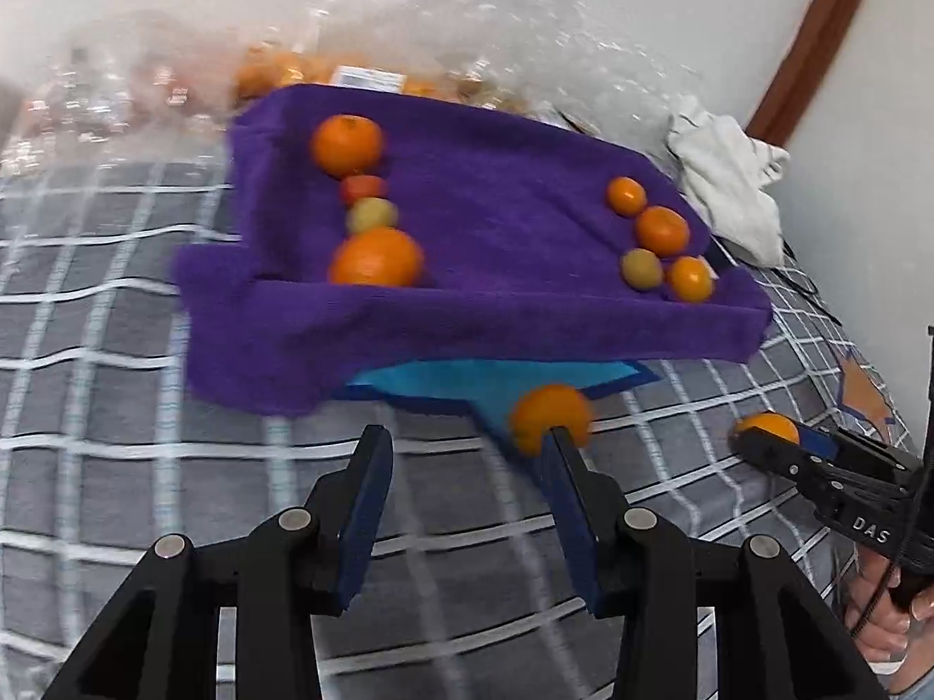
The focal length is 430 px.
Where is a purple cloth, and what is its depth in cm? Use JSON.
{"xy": [502, 199], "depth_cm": 29.0}
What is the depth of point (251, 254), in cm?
14.1
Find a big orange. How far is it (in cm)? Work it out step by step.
Pixel: (381, 256)
Opposite edges: (335, 254), (423, 258)
Apparent span = √((423 − 335)² + (258 − 254)²) = 88 px
True span ≈ 3.7 cm
Distance = focal length × true span / apparent span = 430 × 3.7 / 88 = 18.1 cm
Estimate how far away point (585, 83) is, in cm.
40.8
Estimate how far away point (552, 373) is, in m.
0.21
